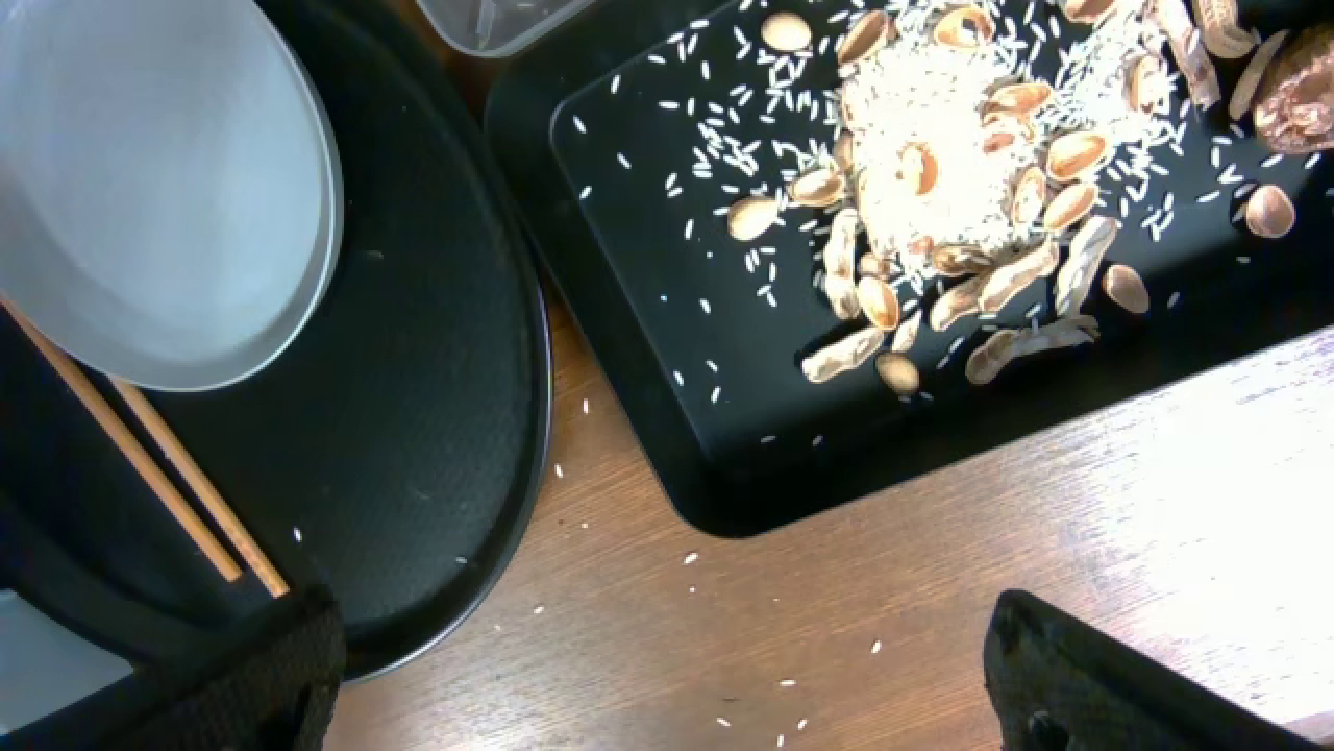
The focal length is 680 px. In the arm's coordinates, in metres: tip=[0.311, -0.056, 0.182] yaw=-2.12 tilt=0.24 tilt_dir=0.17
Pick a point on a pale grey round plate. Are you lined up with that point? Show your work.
Pale grey round plate: pixel (174, 184)
Spot straight below the gripper: (738, 347)
Error right in the image: about -0.250 m
Error up in the image: about 0.065 m
Image right, in the arm's axes = (cos(yaw), sin(yaw)) = (cos(-2.12), sin(-2.12)) = (-0.522, -0.853)
Image up, in the arm's axes = (-sin(yaw), cos(yaw)) = (0.853, -0.522)
Move = error right * image right + error up * image up = -0.250 * (-0.522, -0.853) + 0.065 * (0.853, -0.522) = (0.186, 0.179) m
Goal = tip + move = (0.311, -0.056) + (0.186, 0.179) = (0.497, 0.123) m
Length of the move = sqrt(0.186^2 + 0.179^2) = 0.258 m
Lined up (within 0.02 m)? 0.258 >= 0.02, so no
